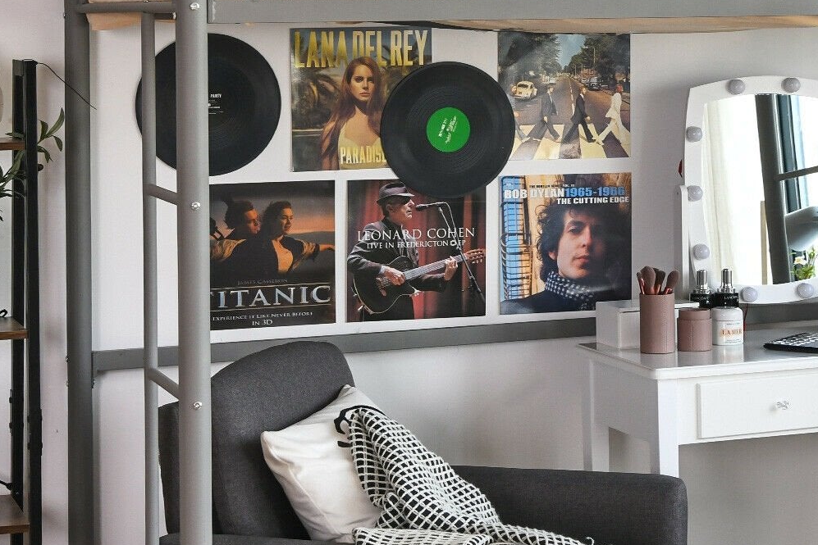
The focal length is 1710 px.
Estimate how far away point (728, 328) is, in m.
3.904
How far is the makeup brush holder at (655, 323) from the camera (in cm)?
383.8
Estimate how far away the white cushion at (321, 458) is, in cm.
311.3
